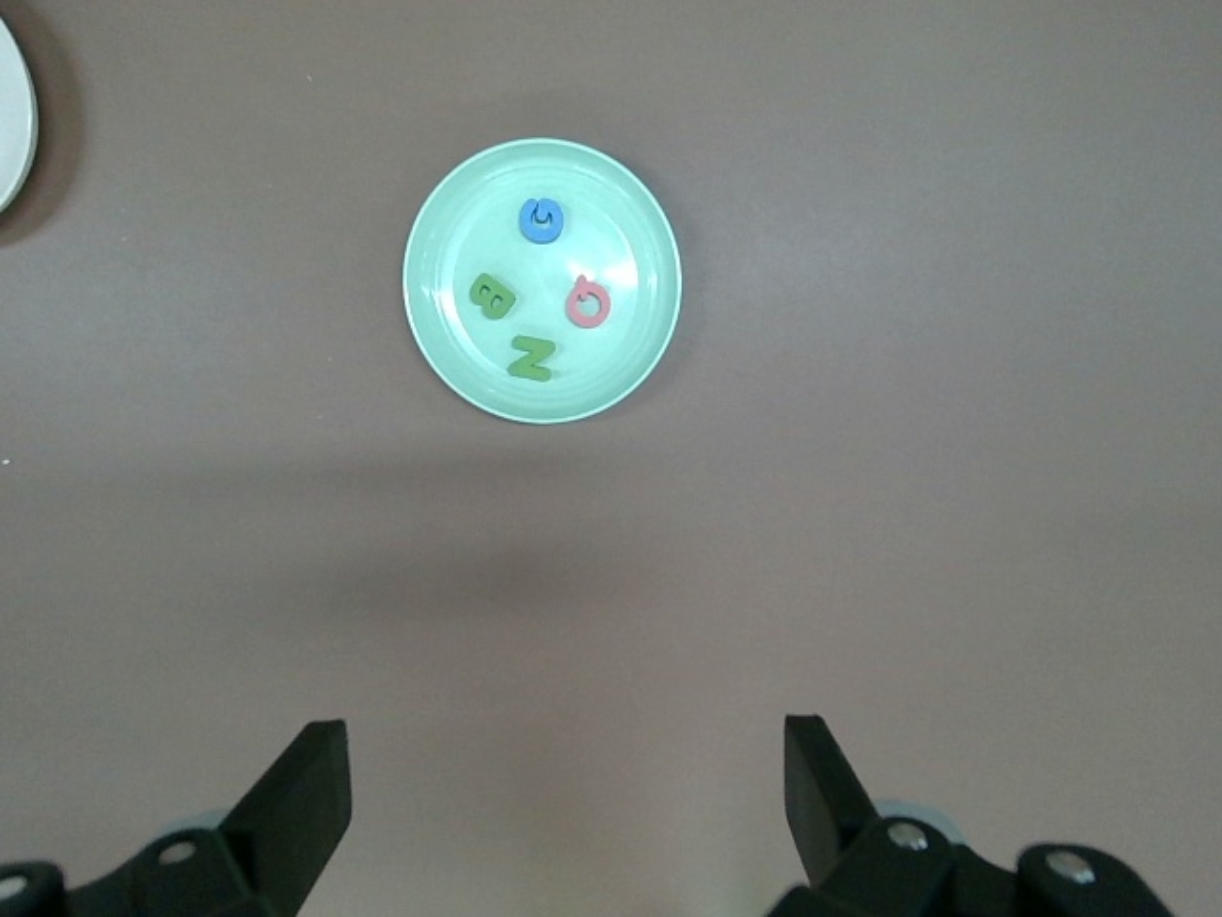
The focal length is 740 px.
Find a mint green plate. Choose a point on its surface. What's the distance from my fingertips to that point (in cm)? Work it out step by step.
Where the fingertips would meet: pixel (566, 730), depth ≈ 16.4 cm
Mint green plate: pixel (621, 230), depth ≈ 53.4 cm
Forward = object depth - fingertip depth = 53.4 - 16.4 = 37.0 cm
Right of the fingertips ≈ 1.5 cm
Down from the fingertips ≈ -22.7 cm
Distance = sqrt(forward^2 + right^2 + down^2) = sqrt(37.0^2 + 1.5^2 + (-22.7)^2) = 43.4 cm
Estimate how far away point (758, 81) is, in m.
0.522
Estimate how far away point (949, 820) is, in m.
0.605
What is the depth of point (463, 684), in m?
0.596
